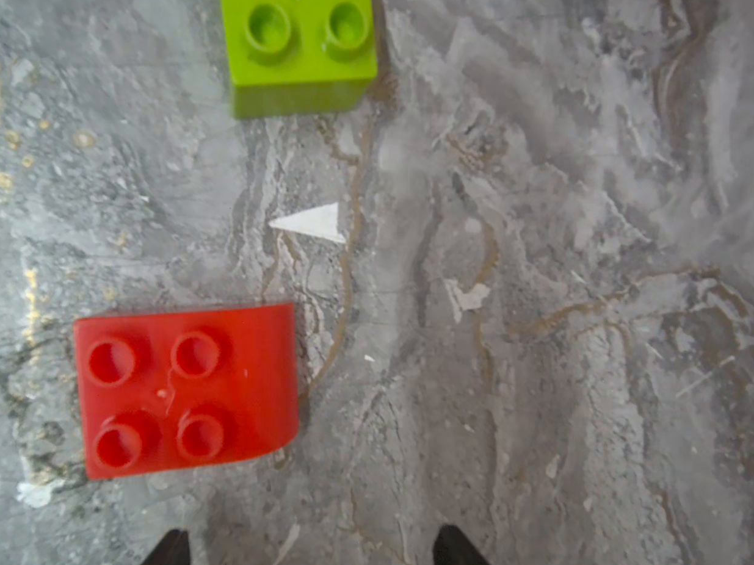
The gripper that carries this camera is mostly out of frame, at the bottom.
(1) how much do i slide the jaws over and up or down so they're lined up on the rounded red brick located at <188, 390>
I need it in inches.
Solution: The offset is 1.1 in to the left and 1.4 in up.
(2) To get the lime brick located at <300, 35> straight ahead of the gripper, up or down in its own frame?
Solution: In the end effector's frame, the vertical direction toward the lime brick located at <300, 35> is up.
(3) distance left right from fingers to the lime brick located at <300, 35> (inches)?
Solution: Maybe 0.2 in to the left.
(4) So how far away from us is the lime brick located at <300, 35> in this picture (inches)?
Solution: It's roughly 3.5 in from the lens.
